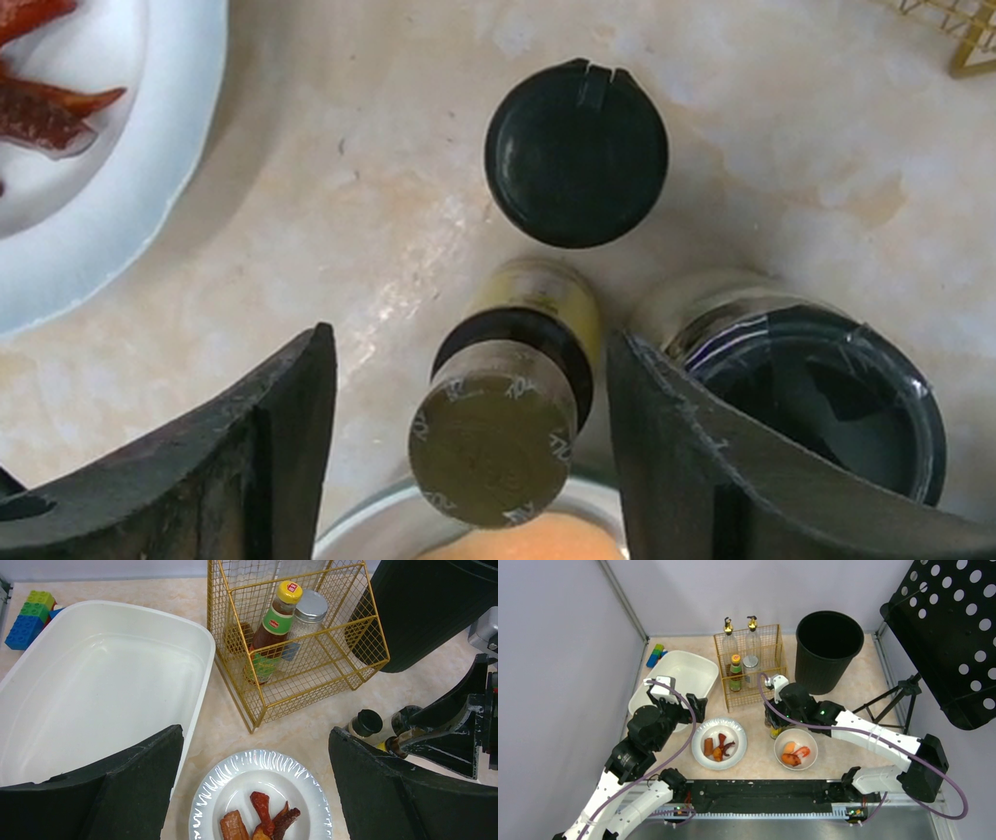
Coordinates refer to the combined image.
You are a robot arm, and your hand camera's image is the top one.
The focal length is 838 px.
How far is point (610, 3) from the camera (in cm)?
28.4
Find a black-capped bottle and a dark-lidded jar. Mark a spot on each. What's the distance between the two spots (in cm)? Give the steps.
Black-capped bottle: pixel (576, 151), depth ≈ 18.4 cm
Dark-lidded jar: pixel (813, 389), depth ≈ 17.3 cm
Difference in the image plane ≈ 7.0 cm
Depth difference = 18.4 - 17.3 = 1.1 cm
Total distance = sqrt(difference in the image plane^2 + depth difference^2) = sqrt(7.0^2 + 1.1^2) = 7.1 cm
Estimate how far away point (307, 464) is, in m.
0.123
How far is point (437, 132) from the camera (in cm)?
29.2
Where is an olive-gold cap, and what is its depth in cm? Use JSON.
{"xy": [494, 433], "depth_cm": 13.9}
